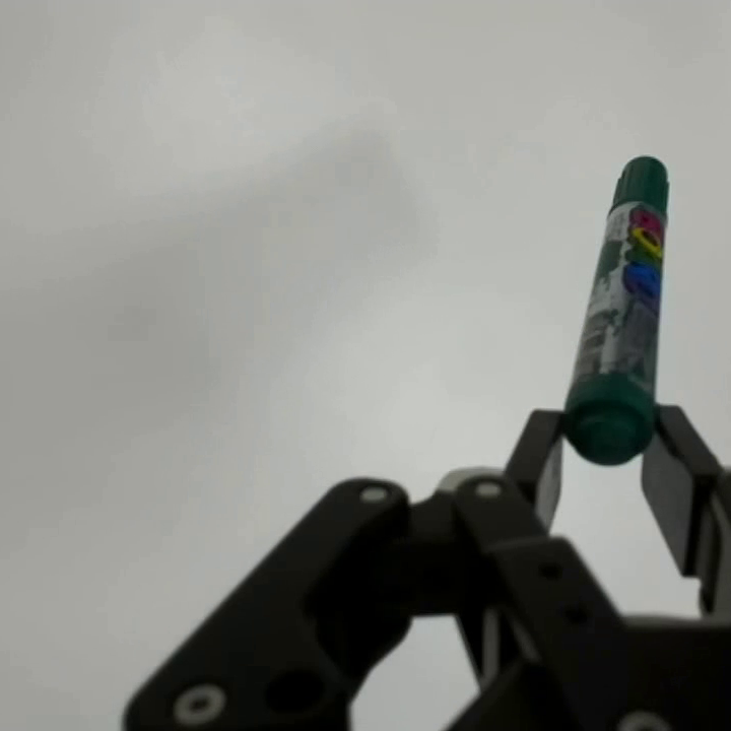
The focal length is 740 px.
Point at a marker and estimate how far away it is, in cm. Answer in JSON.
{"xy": [611, 392], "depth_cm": 15.2}
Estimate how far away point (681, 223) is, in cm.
41.6
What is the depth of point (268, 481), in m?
0.306
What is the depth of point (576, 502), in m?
0.124
